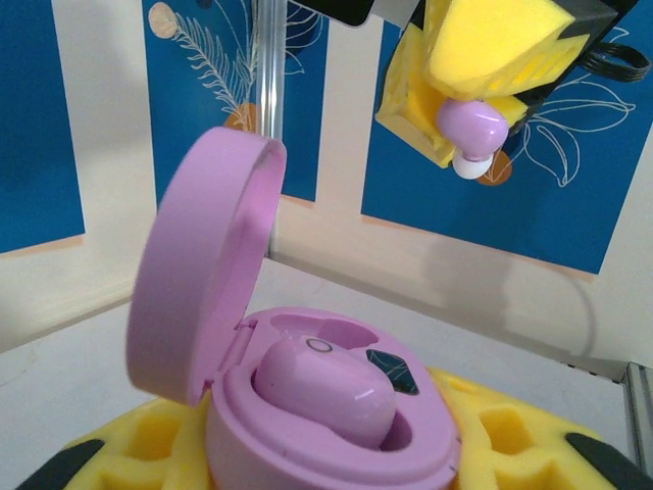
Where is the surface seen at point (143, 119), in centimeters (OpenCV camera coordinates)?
(-29.4, -19.6, 63.5)

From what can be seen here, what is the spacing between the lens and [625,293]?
60.2cm

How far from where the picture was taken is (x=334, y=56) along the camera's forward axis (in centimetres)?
76.2

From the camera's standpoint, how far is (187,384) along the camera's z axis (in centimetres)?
6.5

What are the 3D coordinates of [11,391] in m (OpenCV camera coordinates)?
(-0.366, 0.172, 0.461)

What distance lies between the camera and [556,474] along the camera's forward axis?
65 mm

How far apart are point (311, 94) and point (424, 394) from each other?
31.53 inches

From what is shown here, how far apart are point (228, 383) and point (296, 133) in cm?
82.4

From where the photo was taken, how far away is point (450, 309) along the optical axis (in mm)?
764

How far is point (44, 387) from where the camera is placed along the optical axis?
0.472 m

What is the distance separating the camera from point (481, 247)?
0.703 meters

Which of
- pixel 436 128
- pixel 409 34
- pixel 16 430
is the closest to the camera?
pixel 436 128

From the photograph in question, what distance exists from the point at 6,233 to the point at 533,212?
2.491 feet

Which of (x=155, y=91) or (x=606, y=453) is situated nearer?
(x=606, y=453)

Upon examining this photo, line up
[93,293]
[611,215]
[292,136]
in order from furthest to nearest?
[292,136] → [93,293] → [611,215]

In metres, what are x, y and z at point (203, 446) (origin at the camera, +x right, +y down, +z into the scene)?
(-0.022, 0.036, 0.071)

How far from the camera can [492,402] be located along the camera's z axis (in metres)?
0.084

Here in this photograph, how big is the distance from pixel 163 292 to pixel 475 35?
10.4 centimetres

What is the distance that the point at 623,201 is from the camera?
0.575 meters

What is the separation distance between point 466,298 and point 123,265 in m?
0.607

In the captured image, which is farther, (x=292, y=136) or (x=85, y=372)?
(x=292, y=136)

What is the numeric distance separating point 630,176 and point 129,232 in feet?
2.520

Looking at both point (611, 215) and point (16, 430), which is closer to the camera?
point (16, 430)
